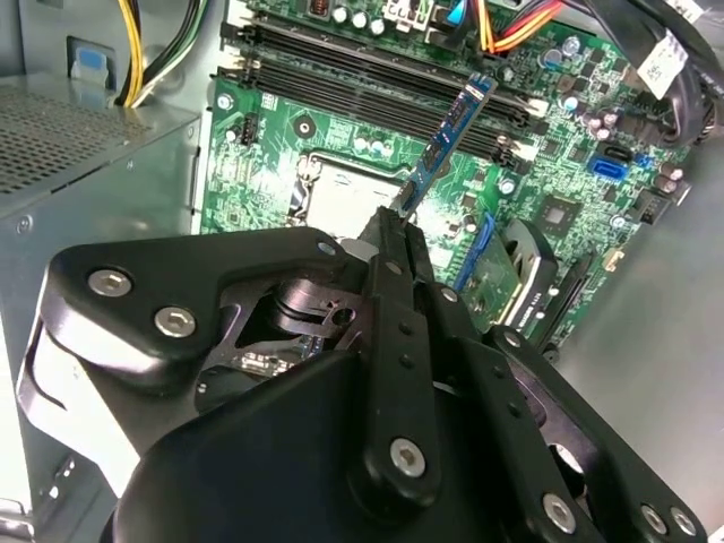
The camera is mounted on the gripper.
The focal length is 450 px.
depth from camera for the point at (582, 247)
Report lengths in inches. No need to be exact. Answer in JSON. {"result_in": 10}
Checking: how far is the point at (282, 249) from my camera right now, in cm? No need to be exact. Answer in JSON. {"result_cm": 11}
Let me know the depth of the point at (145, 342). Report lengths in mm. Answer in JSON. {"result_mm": 67}
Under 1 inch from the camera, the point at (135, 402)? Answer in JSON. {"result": false}
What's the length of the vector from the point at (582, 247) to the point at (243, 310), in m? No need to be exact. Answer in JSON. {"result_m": 0.22}
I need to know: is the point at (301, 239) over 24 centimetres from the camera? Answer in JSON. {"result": false}
